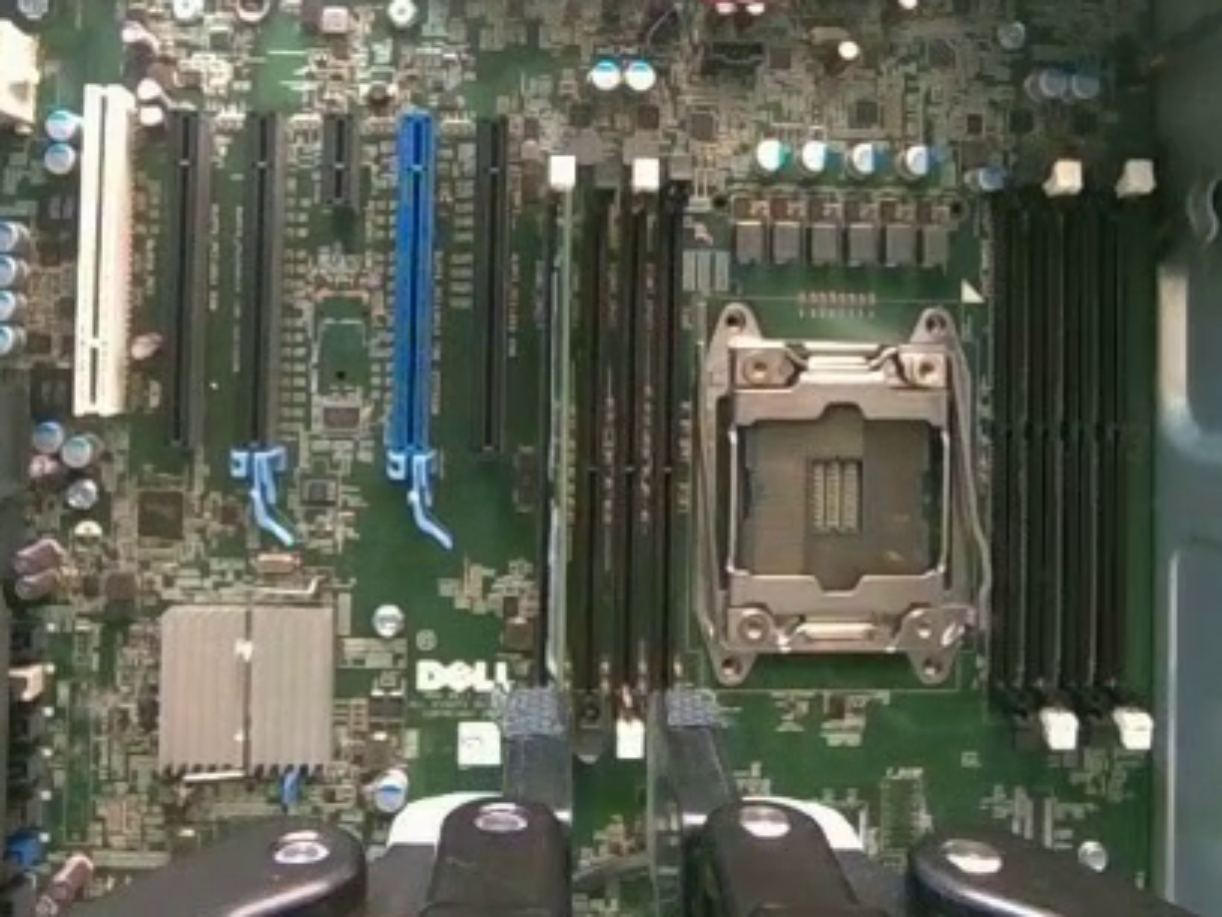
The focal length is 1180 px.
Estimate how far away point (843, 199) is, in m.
0.329
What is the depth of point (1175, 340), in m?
0.329
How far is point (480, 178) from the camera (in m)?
0.319
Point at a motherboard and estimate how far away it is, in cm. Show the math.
Location: (480, 337)
Edge pixels: (41, 420), (1146, 404)
Span in the image = √((1146 − 41)² + (420 − 404)²) = 1105 px
True span ≈ 30.5 cm
Distance from the camera = focal length × true span / span in the image = 1180 × 30.5 / 1105 = 32.6 cm
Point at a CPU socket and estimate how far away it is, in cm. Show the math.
Location: (840, 543)
Edge pixels: (840, 343), (840, 651)
Span in the image = 651 − 343 = 308 px
True span ≈ 8.4 cm
Distance from the camera = focal length × true span / span in the image = 1180 × 8.4 / 308 = 32.2 cm
